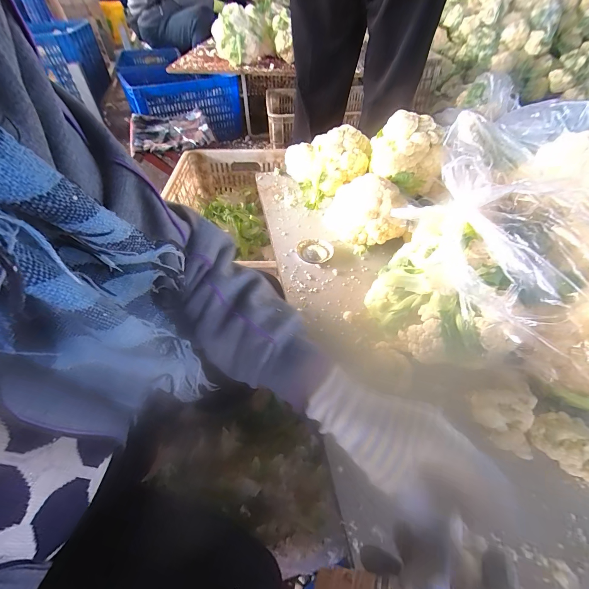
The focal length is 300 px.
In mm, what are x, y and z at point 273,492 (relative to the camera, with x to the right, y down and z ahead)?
(-37, 345, 517)

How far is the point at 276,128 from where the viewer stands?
1168 mm

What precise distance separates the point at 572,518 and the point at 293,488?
1.245ft

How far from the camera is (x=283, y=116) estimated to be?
1122 millimetres

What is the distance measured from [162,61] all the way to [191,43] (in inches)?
8.63

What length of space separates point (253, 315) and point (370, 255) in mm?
342

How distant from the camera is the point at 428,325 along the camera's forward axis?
33.1 cm

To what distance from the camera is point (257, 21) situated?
48.86 inches

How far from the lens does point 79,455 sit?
18.7 cm

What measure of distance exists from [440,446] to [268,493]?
42.3 cm

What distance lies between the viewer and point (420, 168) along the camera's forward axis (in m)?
0.512

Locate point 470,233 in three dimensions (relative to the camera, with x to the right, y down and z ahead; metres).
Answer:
(0.220, -0.077, 0.371)

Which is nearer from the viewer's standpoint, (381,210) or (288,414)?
(381,210)

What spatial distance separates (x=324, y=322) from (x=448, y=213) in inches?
8.88

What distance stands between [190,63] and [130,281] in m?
1.489

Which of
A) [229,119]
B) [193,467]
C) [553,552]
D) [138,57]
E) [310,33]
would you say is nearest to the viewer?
[553,552]

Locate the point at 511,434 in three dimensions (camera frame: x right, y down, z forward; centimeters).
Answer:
(23.3, 15.1, 31.9)

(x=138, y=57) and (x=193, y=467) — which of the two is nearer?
(x=193, y=467)

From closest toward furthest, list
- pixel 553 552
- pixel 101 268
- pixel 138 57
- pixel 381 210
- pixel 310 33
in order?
pixel 101 268, pixel 553 552, pixel 381 210, pixel 310 33, pixel 138 57

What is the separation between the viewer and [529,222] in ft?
1.112

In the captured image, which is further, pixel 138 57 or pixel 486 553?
pixel 138 57

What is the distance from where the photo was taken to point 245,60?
4.006 ft

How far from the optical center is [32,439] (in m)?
0.160
